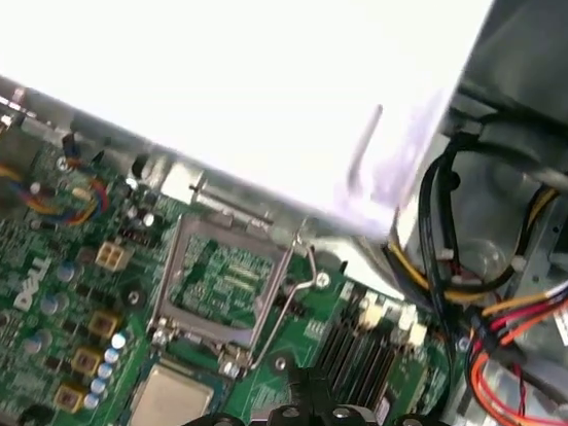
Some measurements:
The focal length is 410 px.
Query: Quick one: depth of the spot at pixel column 109, row 347?
a. 8.3 centimeters b. 3.8 centimeters c. 18.2 centimeters d. 1.7 centimeters
Result: c
Query: Please tell me the depth of the spot at pixel column 94, row 303 as seen from the camera.
a. 5.8 centimeters b. 18.9 centimeters c. 34.2 centimeters d. 10.5 centimeters
Result: b
Query: Determine whether the spot at pixel column 260, row 252 is positioned at a distance of less than 8 centimeters from the camera.
a. Yes b. No
Result: b
Query: Which is the far one, the spot at pixel column 456, row 208 or the spot at pixel column 541, row 360?
a. the spot at pixel column 541, row 360 b. the spot at pixel column 456, row 208
Result: b
Query: The spot at pixel column 180, row 265 — depth?
a. 4.3 centimeters b. 2.0 centimeters c. 9.0 centimeters d. 19.1 centimeters
Result: d
